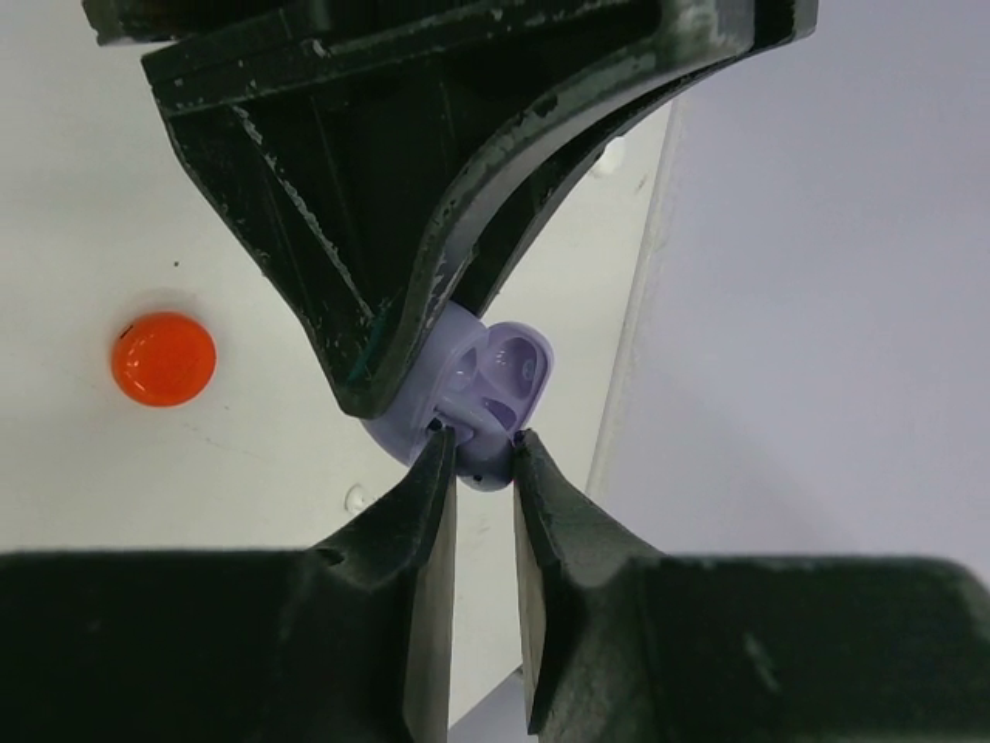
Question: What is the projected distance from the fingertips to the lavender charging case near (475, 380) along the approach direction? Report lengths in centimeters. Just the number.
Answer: 1.1

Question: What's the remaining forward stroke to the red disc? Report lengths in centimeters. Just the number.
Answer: 11.1

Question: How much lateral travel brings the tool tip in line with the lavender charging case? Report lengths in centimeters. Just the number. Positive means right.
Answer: -0.3

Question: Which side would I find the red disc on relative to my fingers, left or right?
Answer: left

